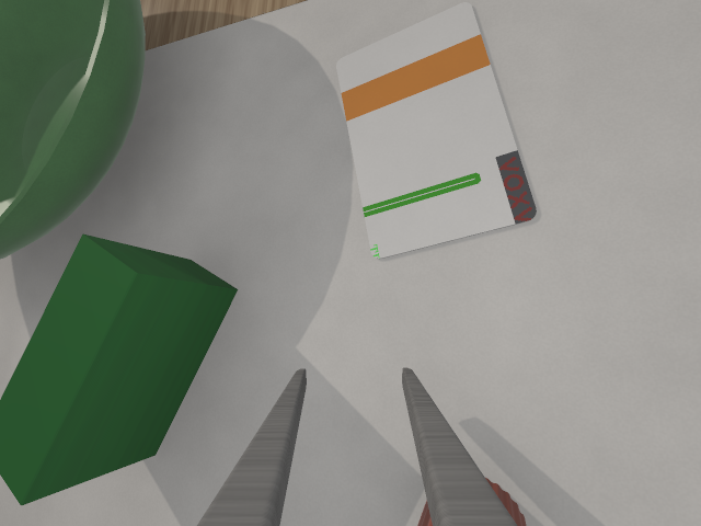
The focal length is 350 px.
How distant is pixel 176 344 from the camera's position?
128 millimetres

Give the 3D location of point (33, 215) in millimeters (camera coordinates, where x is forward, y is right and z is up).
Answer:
(135, -121, 18)

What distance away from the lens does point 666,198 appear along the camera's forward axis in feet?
0.322

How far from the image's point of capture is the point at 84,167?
0.139 meters

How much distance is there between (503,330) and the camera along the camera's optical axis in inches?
4.21

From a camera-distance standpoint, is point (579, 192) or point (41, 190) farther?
point (41, 190)

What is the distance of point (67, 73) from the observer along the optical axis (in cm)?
20.9

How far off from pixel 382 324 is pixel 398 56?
0.332 ft

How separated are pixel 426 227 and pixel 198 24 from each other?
0.533 feet

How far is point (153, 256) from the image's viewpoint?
0.423 feet

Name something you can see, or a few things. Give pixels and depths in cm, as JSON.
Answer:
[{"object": "block", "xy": [106, 365], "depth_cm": 10.7}, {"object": "bowl", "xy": [46, 96], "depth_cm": 21.3}, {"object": "card", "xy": [432, 137], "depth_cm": 12.5}]

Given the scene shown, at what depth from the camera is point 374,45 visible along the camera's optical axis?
0.140 meters

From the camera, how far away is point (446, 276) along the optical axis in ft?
0.379

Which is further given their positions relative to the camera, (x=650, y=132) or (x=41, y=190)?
(x=41, y=190)

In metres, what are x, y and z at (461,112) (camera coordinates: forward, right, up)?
(0.123, 0.038, 0.052)

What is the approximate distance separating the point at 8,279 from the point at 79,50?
0.456 feet

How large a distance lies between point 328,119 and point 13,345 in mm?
204
